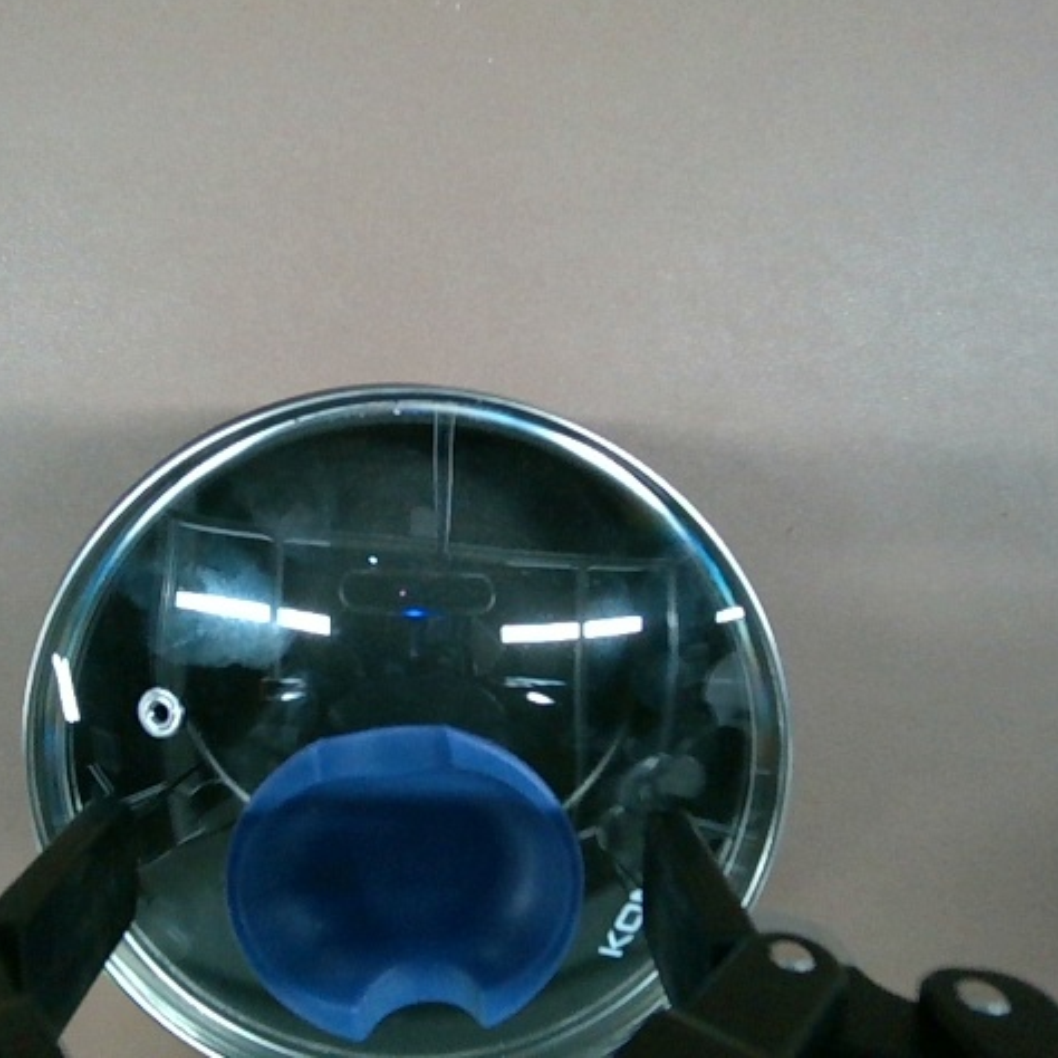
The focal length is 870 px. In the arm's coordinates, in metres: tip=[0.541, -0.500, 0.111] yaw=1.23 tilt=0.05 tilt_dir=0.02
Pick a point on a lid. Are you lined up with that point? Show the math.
Lid: pixel (360, 561)
Going straight down, the gripper lands at: (390, 858)
Gap right in the picture ≈ -0.007 m
Gap up in the picture ≈ 0.050 m
Picture right, in the arm's axes = (cos(yaw), sin(yaw)) = (cos(1.23), sin(1.23)) = (0.334, 0.942)
Picture up, in the arm's axes = (-sin(yaw), cos(yaw)) = (-0.942, 0.334)
Move = gap right · picture right + gap up · picture up = -0.007 · (0.334, 0.942) + 0.050 · (-0.942, 0.334) = (-0.049, 0.010) m
Target = tip + move = (0.541, -0.500) + (-0.049, 0.010) = (0.492, -0.490) m
Length of the move = √((-0.049)² + 0.010²) = 0.050 m
Lined up (within 0.02 m)? 0.050 ≥ 0.02, so no
